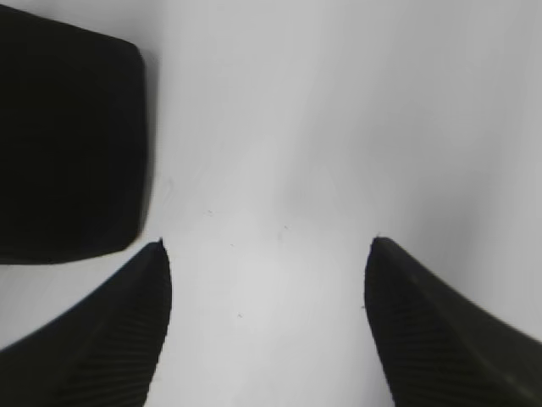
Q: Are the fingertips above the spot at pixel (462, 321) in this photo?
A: Yes
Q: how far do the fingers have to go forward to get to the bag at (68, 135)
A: About 13.1 centimeters
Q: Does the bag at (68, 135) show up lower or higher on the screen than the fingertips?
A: Higher
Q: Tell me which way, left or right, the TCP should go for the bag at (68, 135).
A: Left
